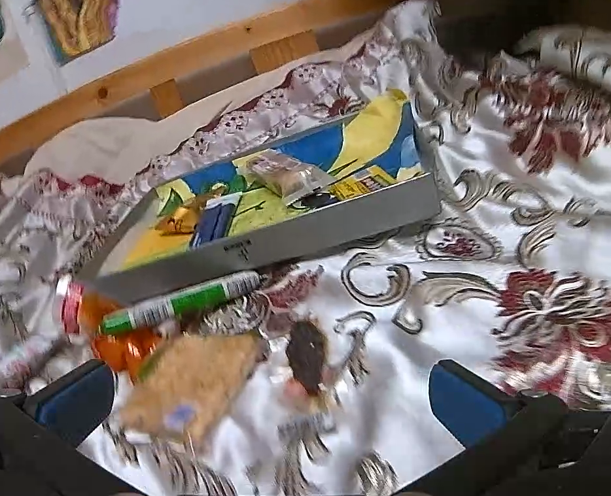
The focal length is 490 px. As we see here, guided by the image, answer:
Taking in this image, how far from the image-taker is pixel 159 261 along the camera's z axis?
0.410 meters

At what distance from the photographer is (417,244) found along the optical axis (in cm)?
38.3

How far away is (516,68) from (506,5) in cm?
7.0

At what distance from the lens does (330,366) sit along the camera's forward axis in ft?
0.959

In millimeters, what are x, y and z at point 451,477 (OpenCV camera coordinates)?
(22, 33, 63)

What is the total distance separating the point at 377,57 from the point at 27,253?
58.5 centimetres

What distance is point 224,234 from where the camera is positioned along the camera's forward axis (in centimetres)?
48.1

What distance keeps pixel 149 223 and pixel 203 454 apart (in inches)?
15.47

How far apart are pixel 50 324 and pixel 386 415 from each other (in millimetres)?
396

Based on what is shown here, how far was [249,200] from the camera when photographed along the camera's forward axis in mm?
550

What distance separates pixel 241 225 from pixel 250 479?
29.3cm

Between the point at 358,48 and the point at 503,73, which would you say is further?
the point at 358,48

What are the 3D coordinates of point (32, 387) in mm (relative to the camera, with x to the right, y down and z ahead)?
(-237, 123, 367)

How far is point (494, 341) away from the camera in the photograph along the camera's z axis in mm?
262

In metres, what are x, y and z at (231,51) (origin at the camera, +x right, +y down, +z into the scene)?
(-0.124, -0.343, 0.798)

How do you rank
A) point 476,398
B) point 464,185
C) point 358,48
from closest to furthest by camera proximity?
point 476,398 → point 464,185 → point 358,48

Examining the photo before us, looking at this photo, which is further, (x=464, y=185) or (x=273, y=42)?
(x=273, y=42)

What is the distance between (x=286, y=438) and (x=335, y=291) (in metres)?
0.137

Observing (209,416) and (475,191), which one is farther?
(475,191)

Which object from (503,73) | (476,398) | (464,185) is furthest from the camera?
(503,73)

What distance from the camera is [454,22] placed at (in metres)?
0.468

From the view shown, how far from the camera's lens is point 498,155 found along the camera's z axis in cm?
43.1

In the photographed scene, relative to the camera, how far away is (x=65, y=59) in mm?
806
